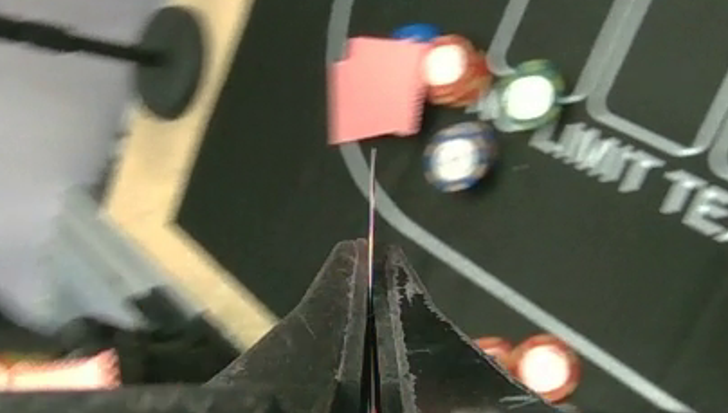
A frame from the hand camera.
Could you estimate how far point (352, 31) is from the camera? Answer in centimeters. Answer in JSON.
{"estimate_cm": 59.7}
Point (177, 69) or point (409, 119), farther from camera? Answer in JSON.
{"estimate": "point (177, 69)"}
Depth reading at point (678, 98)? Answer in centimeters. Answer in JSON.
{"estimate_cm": 43.1}
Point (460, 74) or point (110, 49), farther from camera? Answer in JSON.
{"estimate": "point (110, 49)"}
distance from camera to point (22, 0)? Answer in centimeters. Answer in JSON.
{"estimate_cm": 72.9}
